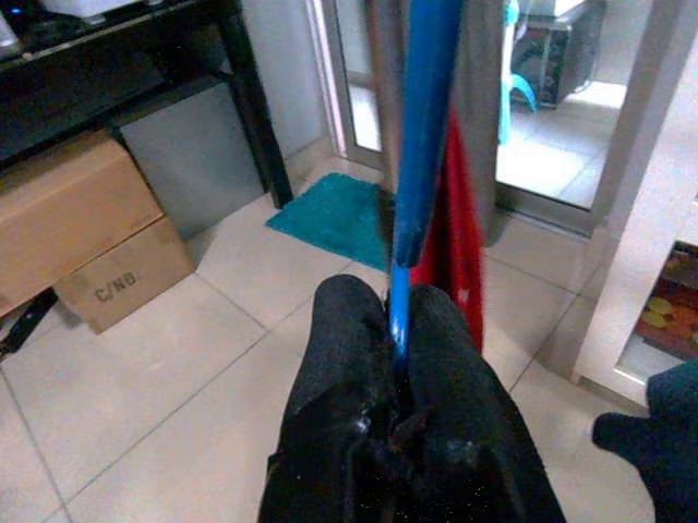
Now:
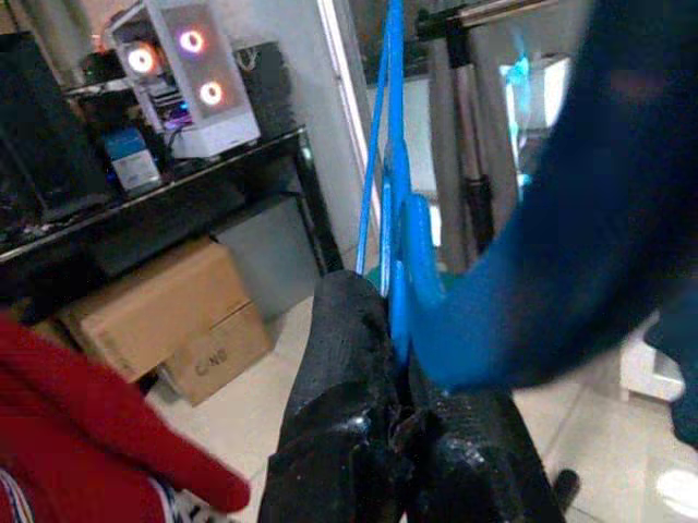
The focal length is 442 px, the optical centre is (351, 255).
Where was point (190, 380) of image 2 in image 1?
[89, 306]
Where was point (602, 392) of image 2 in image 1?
[553, 369]
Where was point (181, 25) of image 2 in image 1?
out of view
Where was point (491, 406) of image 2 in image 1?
on the gripper
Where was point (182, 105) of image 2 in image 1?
out of view
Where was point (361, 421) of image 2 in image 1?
moved
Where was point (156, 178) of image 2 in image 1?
[10, 42]
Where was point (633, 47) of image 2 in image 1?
moved
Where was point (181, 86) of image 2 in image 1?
out of view
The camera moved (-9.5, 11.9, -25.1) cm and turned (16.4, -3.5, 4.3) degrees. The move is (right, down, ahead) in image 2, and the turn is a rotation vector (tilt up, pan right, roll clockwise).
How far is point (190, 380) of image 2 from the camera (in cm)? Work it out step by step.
Same point in image 1: (89, 306)
Lens distortion: small
Without the rotation = (89, 306) rotated by (-16.4, 3.5, -4.3) degrees = (114, 458)
Disparity in y = 458 − 380 = 78 px
Pixels from centre = 458 − 255 = 203 px
Depth = (focal length × move down − pixels from centre × move ahead) ÷ disparity = (442 × 11.9 − 203 × (-25.1)) ÷ 78 = (5259.8 − (-5095.3)) ÷ 78 = 10355.1 ÷ 78 = 132.8 cm
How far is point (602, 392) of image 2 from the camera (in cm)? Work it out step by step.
Same point in image 1: (553, 369)
Lens distortion: small
Without the rotation = (553, 369) rotated by (-16.4, 3.5, -4.3) degrees = (629, 506)
Disparity in y = 506 − 392 = 114 px
Pixels from centre = 506 − 255 = 251 px
Depth = (focal length × move down − pixels from centre × move ahead) ÷ disparity = (442 × 11.9 − 251 × (-25.1)) ÷ 114 = (5259.8 − (-6300.1)) ÷ 114 = 11559.9 ÷ 114 = 101.4 cm
